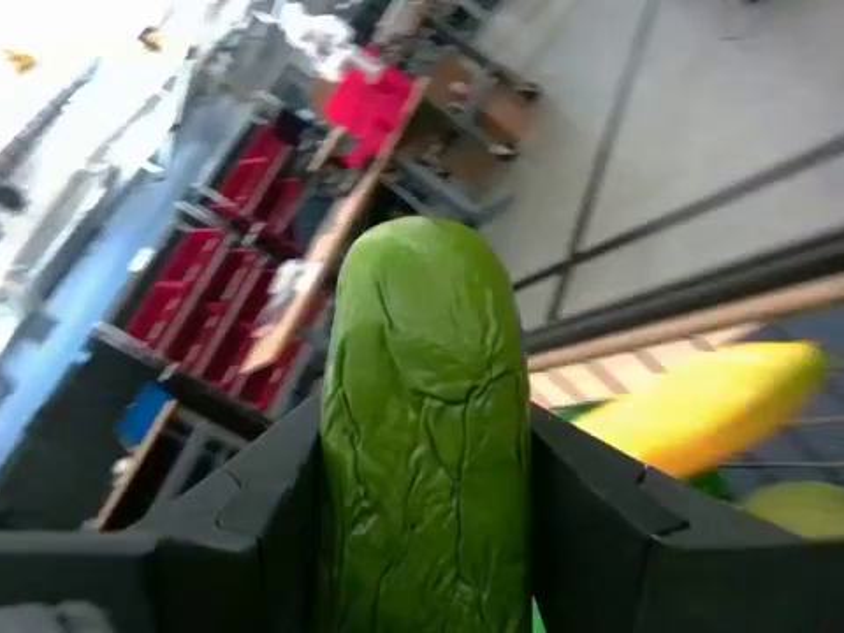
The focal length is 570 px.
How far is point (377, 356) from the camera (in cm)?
8.3
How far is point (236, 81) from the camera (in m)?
4.990
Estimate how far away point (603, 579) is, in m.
0.067
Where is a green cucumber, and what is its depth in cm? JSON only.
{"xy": [426, 424], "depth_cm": 8.0}
